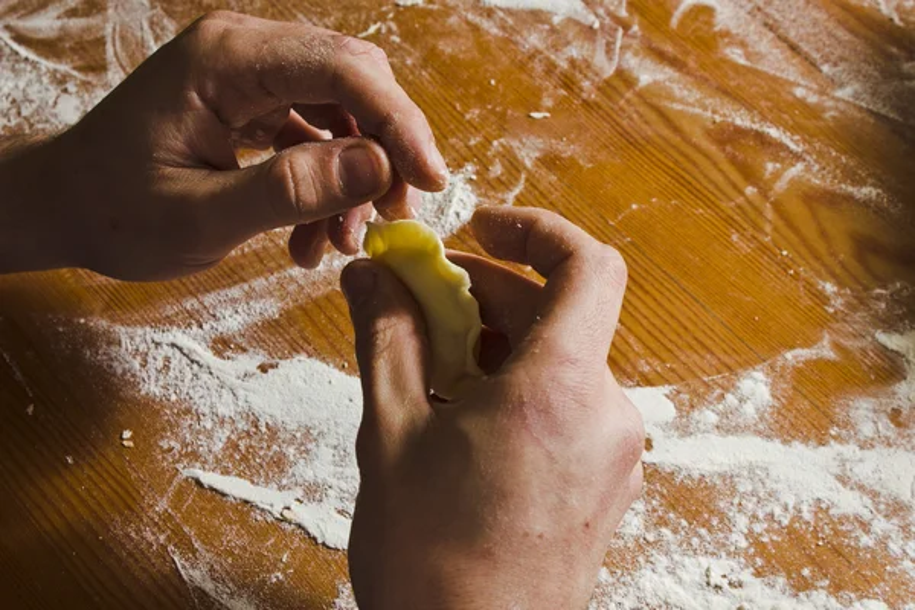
The camera sees the yellow dough piece near <433, 298> at a depth of 14.6 inches.
